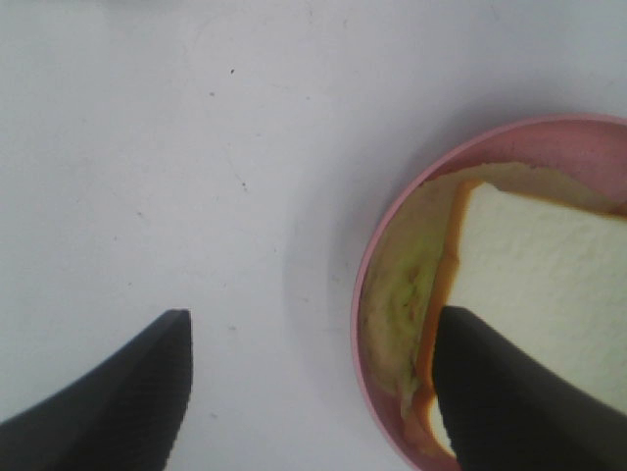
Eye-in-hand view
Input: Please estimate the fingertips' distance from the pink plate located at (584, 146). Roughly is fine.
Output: 19 cm.
